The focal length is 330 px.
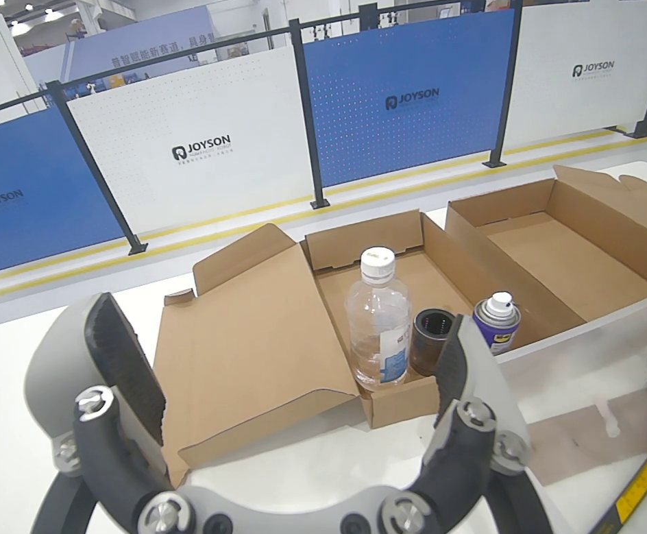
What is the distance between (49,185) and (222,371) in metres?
2.486

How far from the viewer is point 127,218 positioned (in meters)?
2.325

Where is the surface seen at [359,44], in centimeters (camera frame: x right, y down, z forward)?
(22.1, -138.3, 215.2)

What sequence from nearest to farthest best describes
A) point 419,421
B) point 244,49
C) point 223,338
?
1. point 419,421
2. point 223,338
3. point 244,49

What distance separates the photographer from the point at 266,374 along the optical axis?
0.378 m

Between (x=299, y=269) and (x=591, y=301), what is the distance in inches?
16.22

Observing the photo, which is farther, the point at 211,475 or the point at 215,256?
the point at 215,256

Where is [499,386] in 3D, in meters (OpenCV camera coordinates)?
(0.050, 0.034, 0.095)

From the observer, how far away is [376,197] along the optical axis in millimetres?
2520

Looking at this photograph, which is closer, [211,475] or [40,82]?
[211,475]

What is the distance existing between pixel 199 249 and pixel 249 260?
6.047ft

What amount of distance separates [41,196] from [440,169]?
117.38 inches

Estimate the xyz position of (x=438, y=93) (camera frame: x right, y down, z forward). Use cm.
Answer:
(79.5, -119.8, 243.5)

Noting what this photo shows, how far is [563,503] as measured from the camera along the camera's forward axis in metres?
0.284

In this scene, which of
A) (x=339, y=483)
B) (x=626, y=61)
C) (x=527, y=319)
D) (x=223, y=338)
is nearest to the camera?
(x=339, y=483)

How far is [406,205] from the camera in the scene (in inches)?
93.64

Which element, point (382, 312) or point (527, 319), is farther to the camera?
point (527, 319)

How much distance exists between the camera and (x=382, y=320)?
1.043 feet

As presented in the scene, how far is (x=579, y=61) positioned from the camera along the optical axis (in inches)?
99.16

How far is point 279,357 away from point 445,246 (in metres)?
0.317

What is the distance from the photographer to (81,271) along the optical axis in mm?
2215

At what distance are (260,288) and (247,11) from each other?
318.3cm

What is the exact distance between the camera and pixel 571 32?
2394mm
